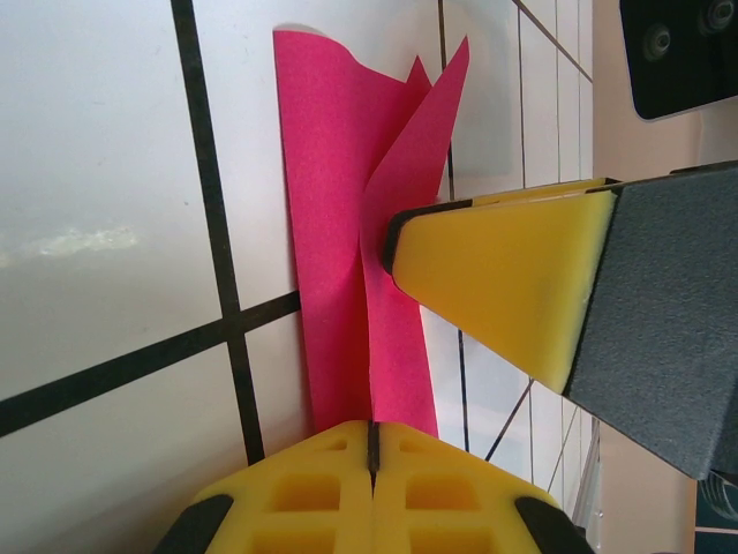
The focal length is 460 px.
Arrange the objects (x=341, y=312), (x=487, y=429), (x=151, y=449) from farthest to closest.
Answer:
(x=487, y=429), (x=341, y=312), (x=151, y=449)

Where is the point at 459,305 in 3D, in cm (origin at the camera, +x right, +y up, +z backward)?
(1.7, -0.5, -8.6)

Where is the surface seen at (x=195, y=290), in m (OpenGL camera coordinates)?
(-0.027, -0.002, -0.071)

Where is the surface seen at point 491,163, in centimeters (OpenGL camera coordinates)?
(5.2, 4.9, -19.1)

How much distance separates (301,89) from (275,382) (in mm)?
56

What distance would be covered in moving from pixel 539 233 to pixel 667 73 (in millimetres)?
93

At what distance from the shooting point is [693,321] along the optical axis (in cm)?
7.3

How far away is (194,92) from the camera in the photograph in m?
0.069

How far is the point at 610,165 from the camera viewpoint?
0.538 metres

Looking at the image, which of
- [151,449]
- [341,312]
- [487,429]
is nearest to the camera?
[151,449]

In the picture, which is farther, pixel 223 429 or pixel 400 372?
pixel 400 372

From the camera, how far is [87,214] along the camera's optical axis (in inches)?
2.23

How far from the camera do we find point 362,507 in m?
0.060

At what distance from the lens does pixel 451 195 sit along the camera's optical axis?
0.156m

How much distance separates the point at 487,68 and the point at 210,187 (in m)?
0.151

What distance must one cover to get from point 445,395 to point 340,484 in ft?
0.311

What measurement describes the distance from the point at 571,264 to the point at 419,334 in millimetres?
56

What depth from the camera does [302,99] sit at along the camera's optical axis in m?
0.088

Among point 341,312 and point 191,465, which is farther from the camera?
point 341,312

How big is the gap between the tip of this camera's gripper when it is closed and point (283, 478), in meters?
0.029

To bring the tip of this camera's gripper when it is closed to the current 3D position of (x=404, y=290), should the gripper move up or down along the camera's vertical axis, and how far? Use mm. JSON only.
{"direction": "up", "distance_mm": 32}

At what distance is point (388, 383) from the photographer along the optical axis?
11.2 centimetres

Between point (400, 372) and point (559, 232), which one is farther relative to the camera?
point (400, 372)

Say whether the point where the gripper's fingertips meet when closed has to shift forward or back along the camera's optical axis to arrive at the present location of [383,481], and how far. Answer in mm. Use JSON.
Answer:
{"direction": "back", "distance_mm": 27}

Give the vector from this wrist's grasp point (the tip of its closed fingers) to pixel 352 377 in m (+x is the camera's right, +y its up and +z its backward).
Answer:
(-0.005, 0.012, -0.008)

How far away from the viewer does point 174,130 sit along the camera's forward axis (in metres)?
0.067

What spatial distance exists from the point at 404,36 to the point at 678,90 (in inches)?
3.14
